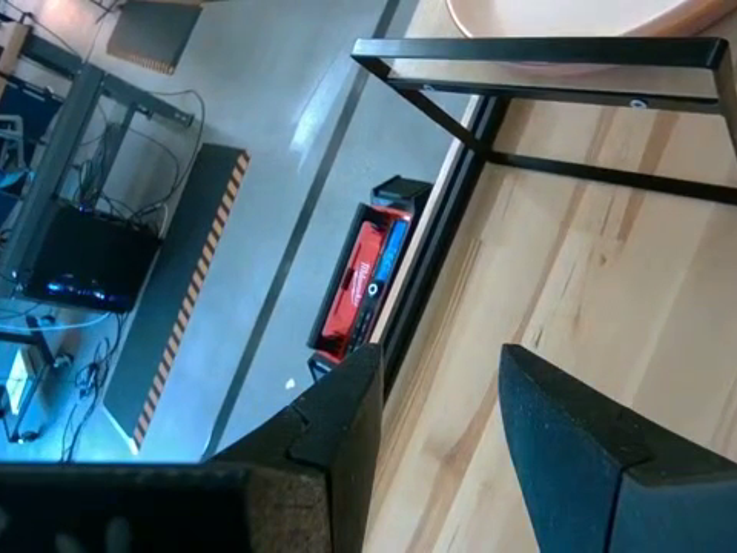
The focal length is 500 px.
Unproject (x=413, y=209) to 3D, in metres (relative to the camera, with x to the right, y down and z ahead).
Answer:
(0.100, -0.145, 1.082)

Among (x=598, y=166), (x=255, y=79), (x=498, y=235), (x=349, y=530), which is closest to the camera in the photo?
(x=349, y=530)

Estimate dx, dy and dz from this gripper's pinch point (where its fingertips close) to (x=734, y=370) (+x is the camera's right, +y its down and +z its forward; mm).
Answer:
(202, 37, 172)

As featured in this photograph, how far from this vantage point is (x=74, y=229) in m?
2.52

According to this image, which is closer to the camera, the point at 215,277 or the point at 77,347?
the point at 215,277

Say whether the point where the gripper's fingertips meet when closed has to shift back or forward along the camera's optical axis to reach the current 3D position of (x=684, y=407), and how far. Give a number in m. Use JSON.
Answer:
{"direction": "forward", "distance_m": 0.185}

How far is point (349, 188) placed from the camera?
6.126 feet

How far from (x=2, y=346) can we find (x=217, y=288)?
6.619 feet

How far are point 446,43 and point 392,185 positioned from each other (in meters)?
0.91

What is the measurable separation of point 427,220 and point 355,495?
390 millimetres

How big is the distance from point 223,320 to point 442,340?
75.07 inches

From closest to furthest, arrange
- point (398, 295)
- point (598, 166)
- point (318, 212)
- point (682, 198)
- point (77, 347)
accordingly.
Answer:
1. point (682, 198)
2. point (598, 166)
3. point (398, 295)
4. point (318, 212)
5. point (77, 347)

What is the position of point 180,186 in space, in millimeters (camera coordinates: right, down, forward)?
(-1015, -487, 2766)

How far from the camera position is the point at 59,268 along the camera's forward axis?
8.246 ft

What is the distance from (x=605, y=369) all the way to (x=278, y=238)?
1846 millimetres

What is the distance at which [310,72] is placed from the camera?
2230mm

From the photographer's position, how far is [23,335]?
3.21 metres

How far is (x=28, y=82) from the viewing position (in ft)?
8.49

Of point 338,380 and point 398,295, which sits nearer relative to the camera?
point 338,380

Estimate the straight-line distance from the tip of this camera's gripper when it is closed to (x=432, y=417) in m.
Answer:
0.32

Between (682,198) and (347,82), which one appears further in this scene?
(347,82)

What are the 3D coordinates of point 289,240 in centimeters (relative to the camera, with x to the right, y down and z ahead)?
(-31.5, -14.5, 203.4)

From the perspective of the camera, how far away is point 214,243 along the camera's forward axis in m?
2.40

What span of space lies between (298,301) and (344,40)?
3.713 feet

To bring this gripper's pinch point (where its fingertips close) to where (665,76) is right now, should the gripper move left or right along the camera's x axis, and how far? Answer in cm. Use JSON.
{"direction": "right", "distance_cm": 10.5}

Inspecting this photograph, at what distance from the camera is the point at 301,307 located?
6.162 feet

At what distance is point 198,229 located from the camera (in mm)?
2504
